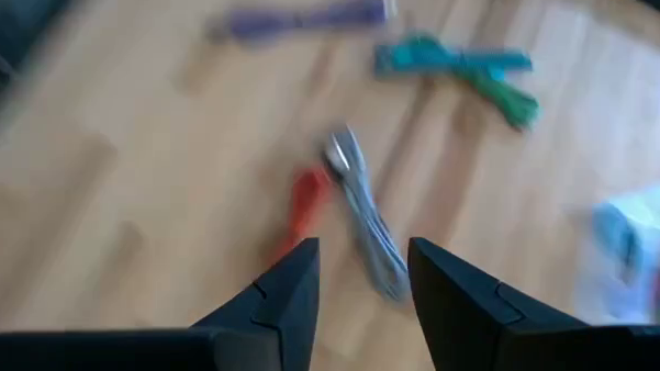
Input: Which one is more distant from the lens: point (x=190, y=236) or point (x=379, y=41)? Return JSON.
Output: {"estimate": "point (x=379, y=41)"}
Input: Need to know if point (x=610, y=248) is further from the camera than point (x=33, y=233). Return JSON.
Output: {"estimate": true}
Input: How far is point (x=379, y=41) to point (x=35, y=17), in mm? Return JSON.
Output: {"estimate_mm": 312}
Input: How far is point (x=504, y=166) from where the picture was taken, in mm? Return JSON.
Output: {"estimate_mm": 359}
